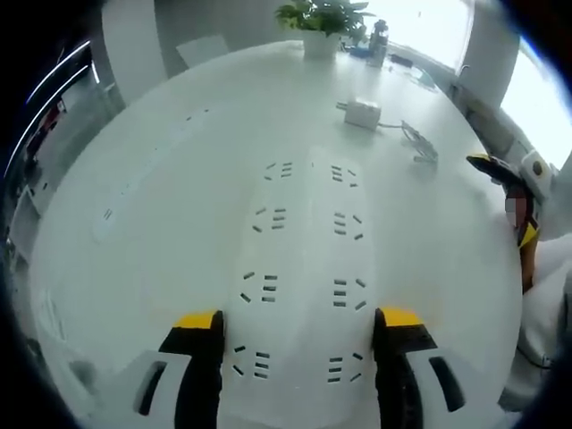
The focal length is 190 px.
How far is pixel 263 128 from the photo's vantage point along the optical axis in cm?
21.4

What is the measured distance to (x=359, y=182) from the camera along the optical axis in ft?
0.471

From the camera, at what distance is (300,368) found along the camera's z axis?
7.5 centimetres

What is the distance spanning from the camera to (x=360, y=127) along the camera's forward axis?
0.228m

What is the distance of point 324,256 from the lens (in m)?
0.110

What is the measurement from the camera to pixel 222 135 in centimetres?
20.9

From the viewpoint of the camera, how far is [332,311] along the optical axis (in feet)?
0.298

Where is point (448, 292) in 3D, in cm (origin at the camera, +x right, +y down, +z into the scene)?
(14.5, 6.5, 12.3)

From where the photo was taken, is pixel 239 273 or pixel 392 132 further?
pixel 392 132

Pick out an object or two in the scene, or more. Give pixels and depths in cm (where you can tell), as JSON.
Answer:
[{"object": "white desk", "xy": [162, 232], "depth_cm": 14.4}, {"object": "bottle", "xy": [378, 46]}, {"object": "white power strip", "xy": [305, 258], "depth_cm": 10.8}, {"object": "potted plant", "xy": [323, 21]}, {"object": "white charger", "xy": [362, 113], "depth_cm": 21.3}]

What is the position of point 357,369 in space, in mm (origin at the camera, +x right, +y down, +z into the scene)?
(35, 80, 76)

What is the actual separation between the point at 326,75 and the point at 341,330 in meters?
0.510

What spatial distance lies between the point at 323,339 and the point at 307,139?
0.199 meters

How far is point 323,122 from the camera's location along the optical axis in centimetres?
22.8

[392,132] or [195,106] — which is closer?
[392,132]

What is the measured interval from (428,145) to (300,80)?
0.290 meters

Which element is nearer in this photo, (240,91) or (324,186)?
(324,186)

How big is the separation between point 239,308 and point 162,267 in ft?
0.289
